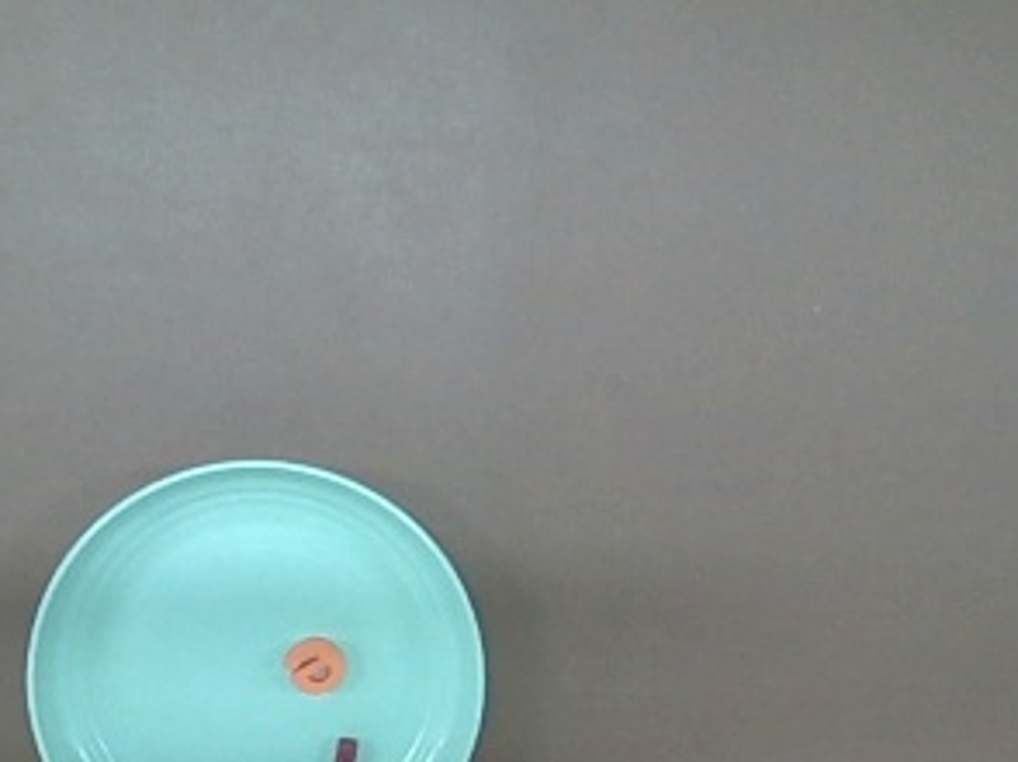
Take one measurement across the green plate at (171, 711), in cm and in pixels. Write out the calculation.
Real size ≈ 19.7 cm
Opposite edges: (29, 680), (483, 680)
Size in pixels = 483 - 29 = 454 px
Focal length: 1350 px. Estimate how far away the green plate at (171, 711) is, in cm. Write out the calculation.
Depth = focal length × real size / size in pixels = 1350 × 19.7 / 454 = 58.6 cm
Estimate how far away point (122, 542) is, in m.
0.582
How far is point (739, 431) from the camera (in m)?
0.609
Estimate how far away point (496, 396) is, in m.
0.596
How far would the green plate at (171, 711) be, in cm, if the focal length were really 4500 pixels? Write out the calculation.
Depth = focal length × real size / size in pixels = 4500 × 19.7 / 454 = 195.3 cm
